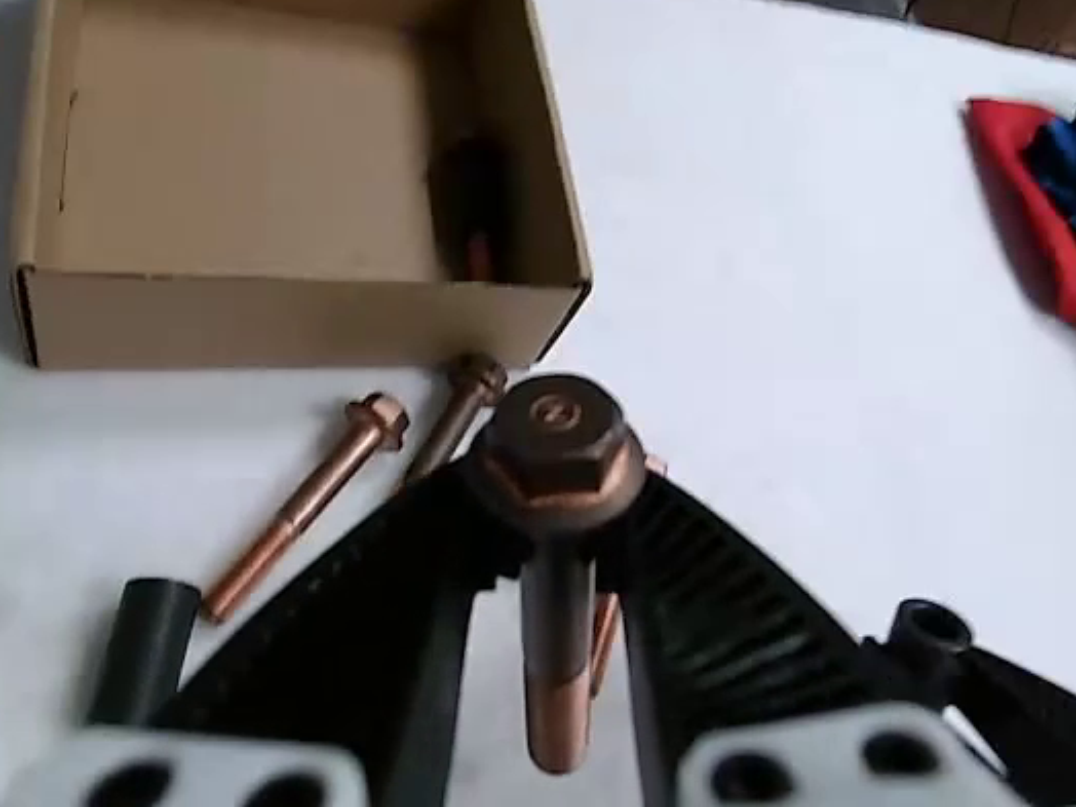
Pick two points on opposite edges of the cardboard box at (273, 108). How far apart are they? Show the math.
Real size ≈ 15.1 cm
Edges: (27, 108), (553, 108)
Apparent size = 553 - 27 = 526 px
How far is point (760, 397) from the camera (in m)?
0.352
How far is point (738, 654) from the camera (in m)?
0.091
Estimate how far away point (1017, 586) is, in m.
0.353
